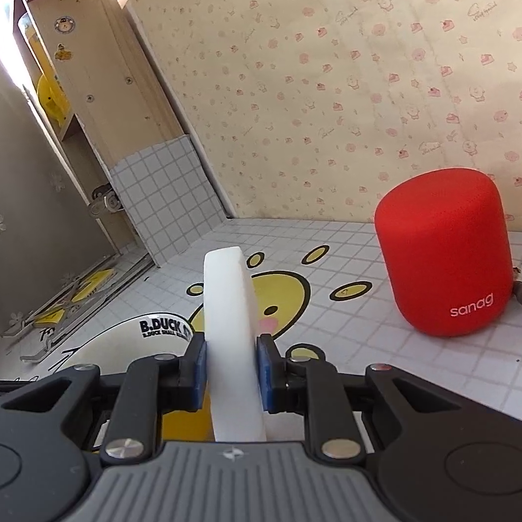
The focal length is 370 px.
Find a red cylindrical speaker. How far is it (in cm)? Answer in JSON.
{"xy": [443, 259], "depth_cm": 16.1}
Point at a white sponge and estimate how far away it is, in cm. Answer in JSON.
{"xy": [231, 326], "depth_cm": 13.3}
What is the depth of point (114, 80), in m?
0.462
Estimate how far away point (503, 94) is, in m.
0.182
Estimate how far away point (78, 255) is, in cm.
66.9
